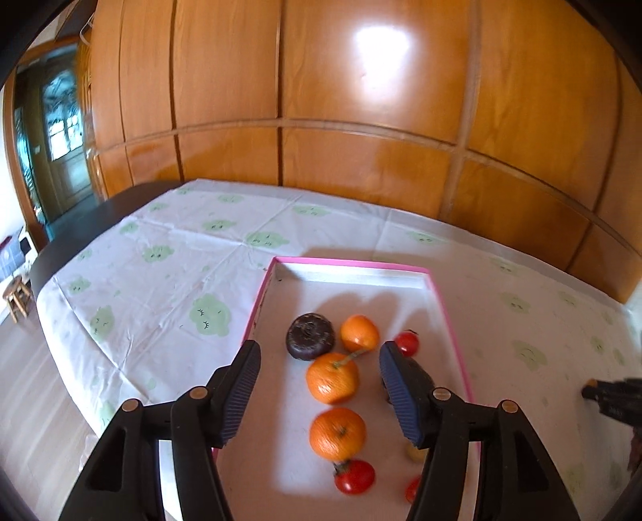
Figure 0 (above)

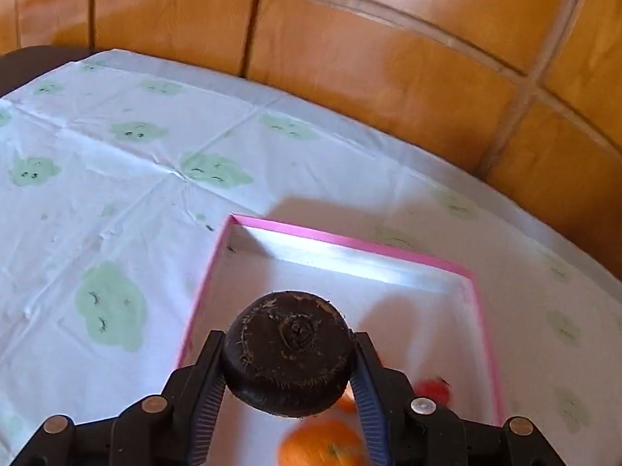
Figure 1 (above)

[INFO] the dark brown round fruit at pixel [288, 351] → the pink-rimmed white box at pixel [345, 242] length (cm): 14.0
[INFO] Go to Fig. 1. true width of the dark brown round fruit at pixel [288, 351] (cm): 4.0
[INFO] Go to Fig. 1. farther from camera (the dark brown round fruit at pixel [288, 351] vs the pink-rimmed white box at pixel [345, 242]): pink-rimmed white box
